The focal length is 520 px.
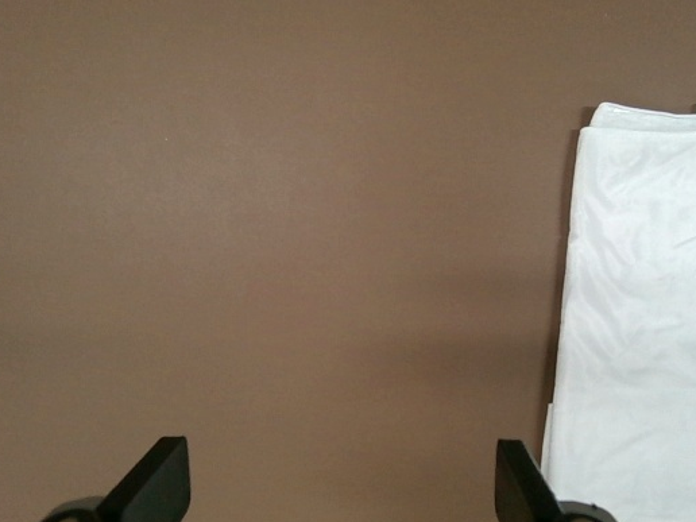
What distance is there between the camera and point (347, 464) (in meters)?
0.59

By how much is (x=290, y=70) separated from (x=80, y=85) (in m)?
0.23

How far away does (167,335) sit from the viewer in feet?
1.92

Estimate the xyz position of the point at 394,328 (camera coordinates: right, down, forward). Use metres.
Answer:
(0.052, 0.075, 0.575)

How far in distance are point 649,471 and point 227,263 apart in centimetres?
52.4

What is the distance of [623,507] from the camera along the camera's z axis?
1.836ft

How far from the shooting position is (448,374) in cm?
57.6

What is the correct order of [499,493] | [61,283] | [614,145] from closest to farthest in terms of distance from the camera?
1. [499,493]
2. [614,145]
3. [61,283]

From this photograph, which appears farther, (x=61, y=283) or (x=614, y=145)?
(x=61, y=283)

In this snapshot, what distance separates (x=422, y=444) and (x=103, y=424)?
1.184 ft

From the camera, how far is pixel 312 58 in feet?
1.84

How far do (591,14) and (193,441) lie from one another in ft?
2.10

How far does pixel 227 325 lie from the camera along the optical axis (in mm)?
582

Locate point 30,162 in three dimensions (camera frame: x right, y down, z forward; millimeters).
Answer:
(-341, -106, 580)

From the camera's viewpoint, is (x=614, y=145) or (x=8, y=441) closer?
(x=614, y=145)

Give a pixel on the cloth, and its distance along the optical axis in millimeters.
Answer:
(683, 324), 556 millimeters

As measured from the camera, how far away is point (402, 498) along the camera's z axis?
587 millimetres

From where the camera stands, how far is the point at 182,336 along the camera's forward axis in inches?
23.03
